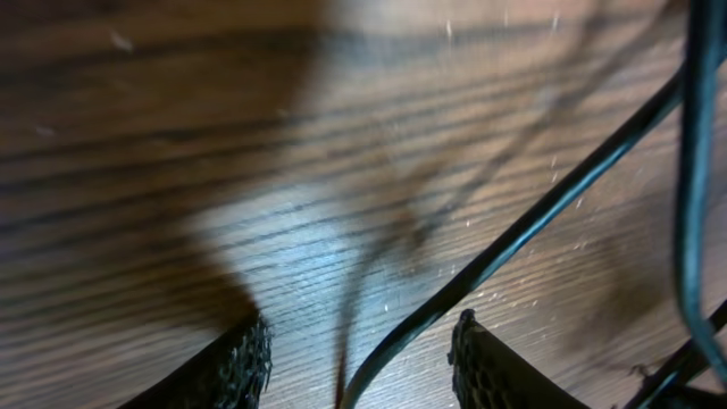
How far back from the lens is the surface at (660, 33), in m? The camera is 0.084 meters from the surface at (660, 33).
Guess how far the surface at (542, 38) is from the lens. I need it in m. I'd say 0.076 meters.
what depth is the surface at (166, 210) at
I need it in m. It's roughly 0.072 meters from the lens.
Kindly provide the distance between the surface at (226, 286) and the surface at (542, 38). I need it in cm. Best guess: 8.9 centimeters.
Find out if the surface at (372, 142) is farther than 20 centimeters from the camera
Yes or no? No.
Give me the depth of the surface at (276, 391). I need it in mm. That's 115 millimeters.
